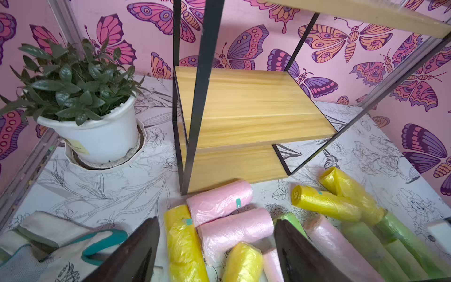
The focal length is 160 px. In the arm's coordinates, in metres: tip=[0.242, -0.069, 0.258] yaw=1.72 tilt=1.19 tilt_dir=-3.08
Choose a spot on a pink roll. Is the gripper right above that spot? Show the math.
Pink roll: at (213, 204)
Spot straight below the gripper: (190, 262)
Gap right in the picture: about 0.036 m
Gap up in the picture: about 0.087 m
Picture right, in the arm's axes = (cos(yaw), sin(yaw)) = (cos(1.72), sin(1.72)) = (-0.149, 0.989)
Picture up, in the arm's axes = (-sin(yaw), cos(yaw)) = (-0.989, -0.149)
Move = gap right * picture right + gap up * picture up = 0.036 * (-0.149, 0.989) + 0.087 * (-0.989, -0.149) = (-0.091, 0.023) m
Target = tip + move = (0.242, -0.069) + (-0.091, 0.023) = (0.151, -0.046) m
Length of the move = sqrt((-0.091)^2 + 0.023^2) = 0.094 m
Lined up (within 0.02 m)? 0.094 >= 0.02, so no
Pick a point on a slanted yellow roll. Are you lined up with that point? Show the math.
Slanted yellow roll: at (243, 269)
Spot straight below the gripper: (190, 262)
Gap right in the picture: about 0.086 m
Gap up in the picture: about -0.009 m
Picture right, in the arm's axes = (cos(yaw), sin(yaw)) = (cos(1.72), sin(1.72)) = (-0.149, 0.989)
Picture up, in the arm's axes = (-sin(yaw), cos(yaw)) = (-0.989, -0.149)
Move = gap right * picture right + gap up * picture up = 0.086 * (-0.149, 0.989) + (-0.009) * (-0.989, -0.149) = (-0.004, 0.086) m
Target = tip + move = (0.242, -0.069) + (-0.004, 0.086) = (0.238, 0.017) m
Length of the move = sqrt((-0.004)^2 + 0.086^2) = 0.086 m
Lined up (within 0.02 m)? 0.086 >= 0.02, so no
